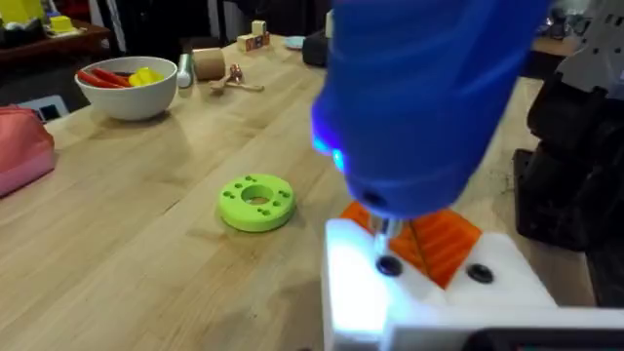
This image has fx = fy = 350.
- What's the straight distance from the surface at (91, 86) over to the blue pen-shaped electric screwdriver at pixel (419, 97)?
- ~0.622m
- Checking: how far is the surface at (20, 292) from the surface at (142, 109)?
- ~0.317m
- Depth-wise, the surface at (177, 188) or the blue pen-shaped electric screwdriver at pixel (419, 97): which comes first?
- The blue pen-shaped electric screwdriver at pixel (419, 97)
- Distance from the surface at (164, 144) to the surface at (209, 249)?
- ~0.235m
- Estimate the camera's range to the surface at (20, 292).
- ~0.322m
